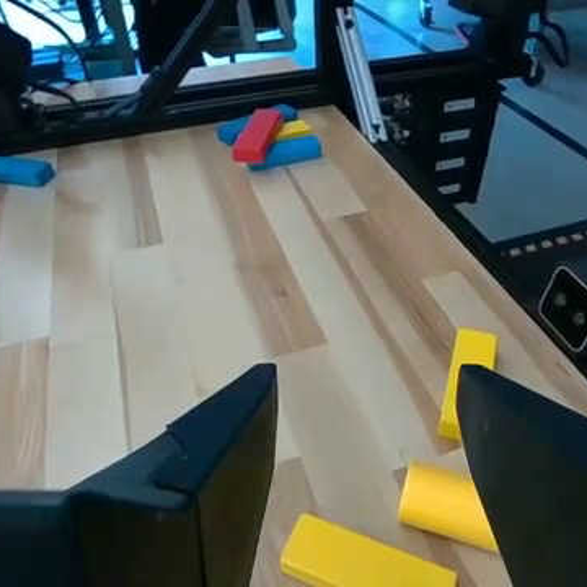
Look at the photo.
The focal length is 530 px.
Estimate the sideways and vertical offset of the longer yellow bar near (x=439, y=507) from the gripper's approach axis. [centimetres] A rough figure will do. right 4, down 12
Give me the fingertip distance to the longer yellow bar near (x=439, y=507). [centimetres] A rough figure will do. 16
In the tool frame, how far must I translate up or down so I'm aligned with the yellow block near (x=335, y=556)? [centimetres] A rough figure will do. down 13
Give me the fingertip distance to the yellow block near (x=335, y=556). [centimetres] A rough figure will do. 16
